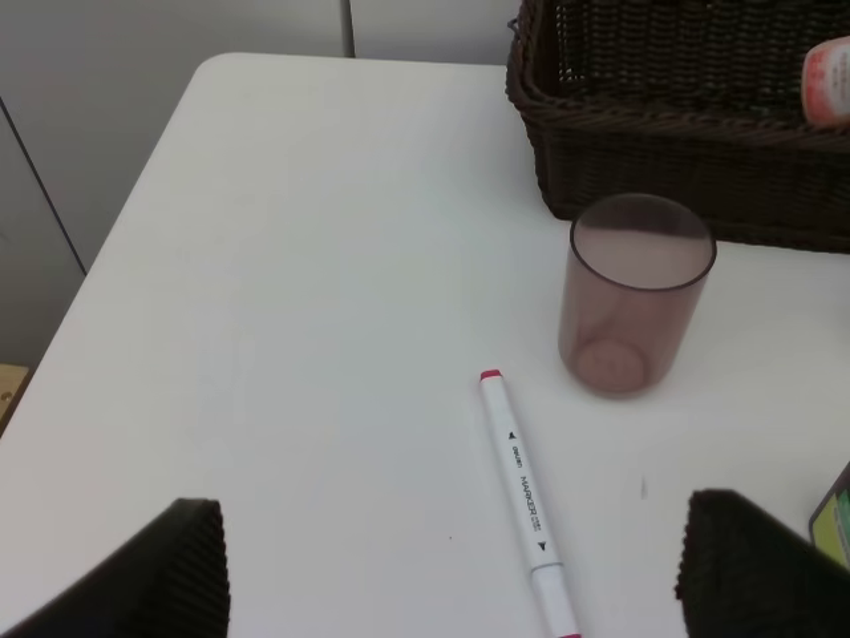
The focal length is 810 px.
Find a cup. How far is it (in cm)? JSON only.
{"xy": [638, 297], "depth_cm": 34.3}
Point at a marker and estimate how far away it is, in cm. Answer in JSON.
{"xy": [530, 499], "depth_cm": 35.8}
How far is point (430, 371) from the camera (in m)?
0.42
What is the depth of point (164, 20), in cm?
64.2
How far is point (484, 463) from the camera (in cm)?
38.3
